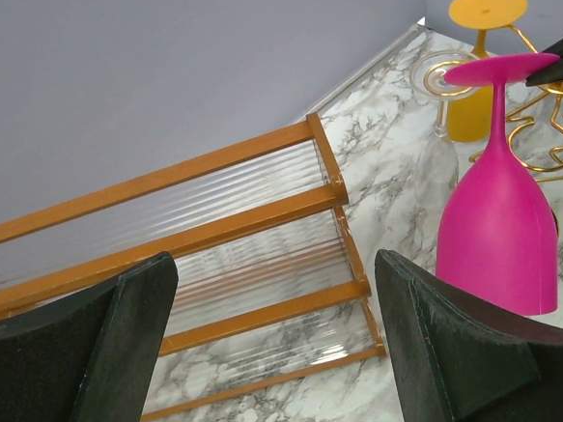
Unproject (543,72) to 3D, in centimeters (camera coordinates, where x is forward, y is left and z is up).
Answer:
(24.5, -17.5, 9.2)

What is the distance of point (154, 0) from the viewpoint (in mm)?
515

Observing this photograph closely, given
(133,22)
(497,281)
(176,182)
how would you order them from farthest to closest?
(133,22)
(176,182)
(497,281)

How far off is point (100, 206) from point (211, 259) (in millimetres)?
296

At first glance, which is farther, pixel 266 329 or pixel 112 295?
pixel 266 329

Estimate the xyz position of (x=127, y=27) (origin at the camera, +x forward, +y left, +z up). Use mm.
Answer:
(514, 207, 248)

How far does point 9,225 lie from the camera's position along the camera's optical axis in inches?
16.44

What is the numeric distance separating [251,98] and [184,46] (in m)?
0.17

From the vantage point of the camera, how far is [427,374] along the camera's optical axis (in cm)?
9.4

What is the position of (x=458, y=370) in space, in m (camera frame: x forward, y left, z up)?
(0.076, -0.037, -0.033)

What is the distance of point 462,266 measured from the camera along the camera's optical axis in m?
0.26

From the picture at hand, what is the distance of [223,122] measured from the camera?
70.6cm

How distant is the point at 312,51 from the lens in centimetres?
74.4

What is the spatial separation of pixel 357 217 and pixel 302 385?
0.925 feet

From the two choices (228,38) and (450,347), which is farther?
(228,38)

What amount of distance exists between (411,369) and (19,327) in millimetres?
96

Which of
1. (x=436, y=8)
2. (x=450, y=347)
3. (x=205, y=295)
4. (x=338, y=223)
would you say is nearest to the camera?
(x=450, y=347)

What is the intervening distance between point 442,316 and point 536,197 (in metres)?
0.21

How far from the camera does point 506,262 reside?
0.782ft

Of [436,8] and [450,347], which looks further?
[436,8]

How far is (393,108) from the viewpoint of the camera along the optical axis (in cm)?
76.1

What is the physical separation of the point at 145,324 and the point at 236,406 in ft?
1.59

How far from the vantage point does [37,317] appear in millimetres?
84
